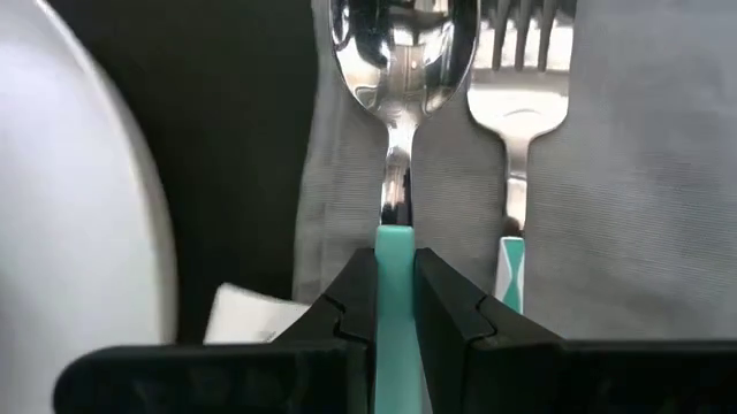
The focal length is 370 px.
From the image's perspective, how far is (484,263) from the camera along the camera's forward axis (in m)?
0.116

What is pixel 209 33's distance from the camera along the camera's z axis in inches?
5.08

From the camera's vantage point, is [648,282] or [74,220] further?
[74,220]

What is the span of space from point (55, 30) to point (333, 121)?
0.289 ft

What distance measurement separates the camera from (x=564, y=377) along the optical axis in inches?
1.47

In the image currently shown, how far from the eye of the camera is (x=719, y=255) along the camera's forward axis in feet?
0.334

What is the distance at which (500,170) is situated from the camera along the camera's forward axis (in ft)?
0.375

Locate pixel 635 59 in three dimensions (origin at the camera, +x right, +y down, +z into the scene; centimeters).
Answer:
(7.8, -4.2, 10.7)

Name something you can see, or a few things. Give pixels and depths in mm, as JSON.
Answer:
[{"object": "teal-handled spoon", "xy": [402, 46], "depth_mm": 101}, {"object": "plate", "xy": [69, 183], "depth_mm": 129}, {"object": "fork", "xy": [524, 79], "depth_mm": 111}, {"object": "grey napkin", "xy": [629, 173], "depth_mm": 107}]

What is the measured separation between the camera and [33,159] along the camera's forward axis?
0.434 feet

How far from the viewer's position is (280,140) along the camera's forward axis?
0.126 metres

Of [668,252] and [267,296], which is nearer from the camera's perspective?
[668,252]

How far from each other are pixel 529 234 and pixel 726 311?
5.5 cm

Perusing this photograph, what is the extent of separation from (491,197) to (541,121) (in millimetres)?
26

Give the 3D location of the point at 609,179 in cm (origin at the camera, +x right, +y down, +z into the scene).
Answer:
(7.1, -0.7, 10.8)

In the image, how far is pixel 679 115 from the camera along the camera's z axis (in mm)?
104

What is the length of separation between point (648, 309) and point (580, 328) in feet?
0.062
